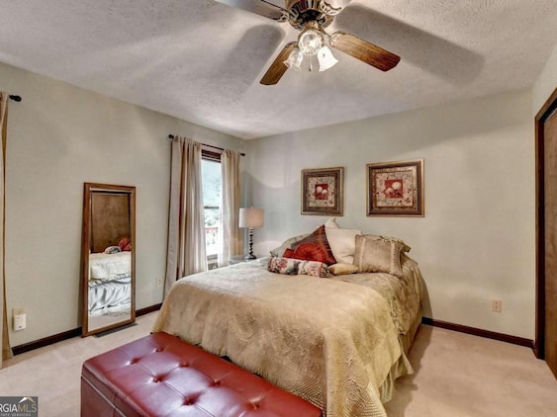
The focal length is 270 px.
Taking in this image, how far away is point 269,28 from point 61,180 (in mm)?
2349

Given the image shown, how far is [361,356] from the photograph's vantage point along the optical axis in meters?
1.49

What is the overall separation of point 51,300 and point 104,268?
18.6 inches

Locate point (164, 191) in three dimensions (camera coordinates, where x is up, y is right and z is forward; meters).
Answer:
(0.22, -1.41, 3.49)

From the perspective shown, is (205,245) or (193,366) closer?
(193,366)

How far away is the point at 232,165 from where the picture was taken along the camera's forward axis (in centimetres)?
425

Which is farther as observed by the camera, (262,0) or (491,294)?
(491,294)

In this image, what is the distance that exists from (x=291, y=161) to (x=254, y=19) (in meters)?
2.46

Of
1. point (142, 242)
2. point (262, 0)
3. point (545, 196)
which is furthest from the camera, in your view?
point (142, 242)

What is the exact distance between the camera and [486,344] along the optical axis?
8.15ft

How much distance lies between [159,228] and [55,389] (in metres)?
1.79

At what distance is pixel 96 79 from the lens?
2573mm

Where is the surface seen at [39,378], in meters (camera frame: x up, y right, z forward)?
(-1.25, -1.75, 2.10)

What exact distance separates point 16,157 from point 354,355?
3.03 m

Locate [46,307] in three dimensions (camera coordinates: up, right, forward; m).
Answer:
(-0.90, -2.09, 2.59)

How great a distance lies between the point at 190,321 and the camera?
201cm

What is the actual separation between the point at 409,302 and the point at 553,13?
219cm

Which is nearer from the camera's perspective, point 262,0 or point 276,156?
point 262,0

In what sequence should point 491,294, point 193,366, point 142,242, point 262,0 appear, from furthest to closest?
point 142,242
point 491,294
point 193,366
point 262,0

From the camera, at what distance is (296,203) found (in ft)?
13.1

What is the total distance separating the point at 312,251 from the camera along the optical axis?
113 inches

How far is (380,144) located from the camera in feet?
10.7

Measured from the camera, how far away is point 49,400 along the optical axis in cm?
187
